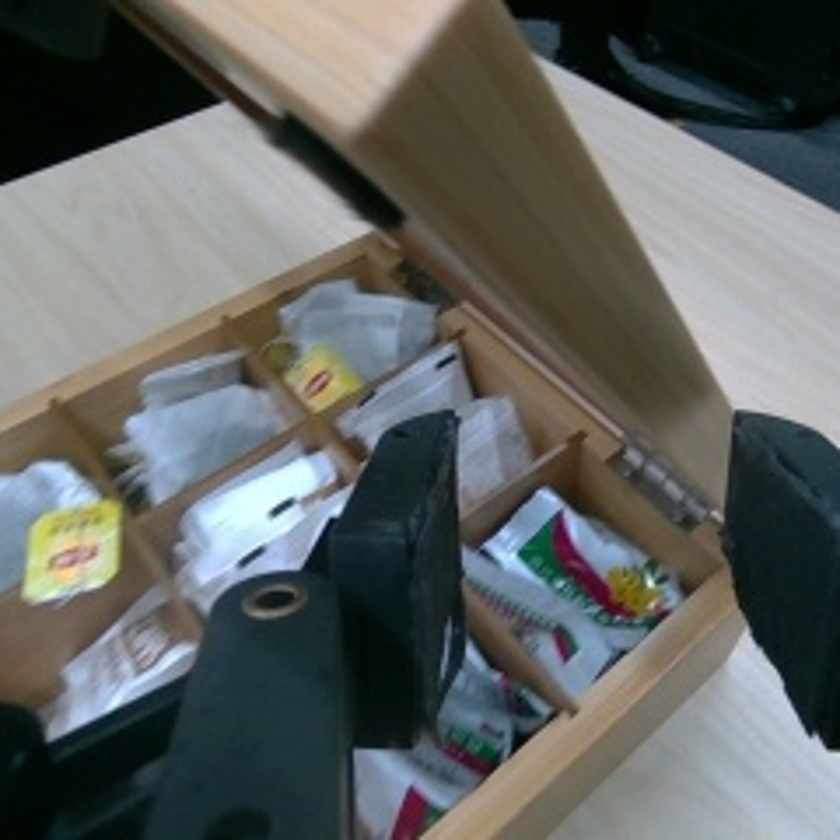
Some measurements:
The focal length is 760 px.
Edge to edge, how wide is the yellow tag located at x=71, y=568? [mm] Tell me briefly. The yellow tag located at x=71, y=568 is approximately 28 mm in width.
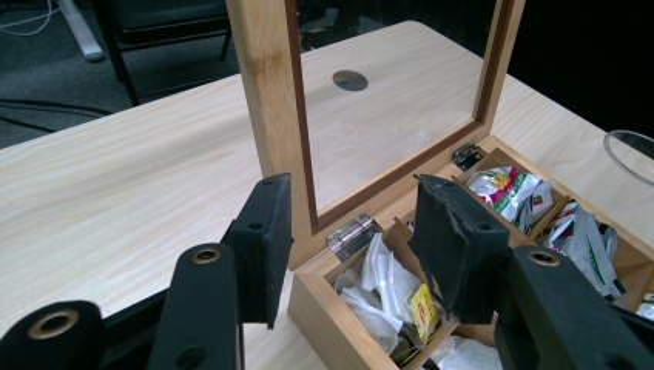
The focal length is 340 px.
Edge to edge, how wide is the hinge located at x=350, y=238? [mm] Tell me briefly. The hinge located at x=350, y=238 is approximately 17 mm in width.
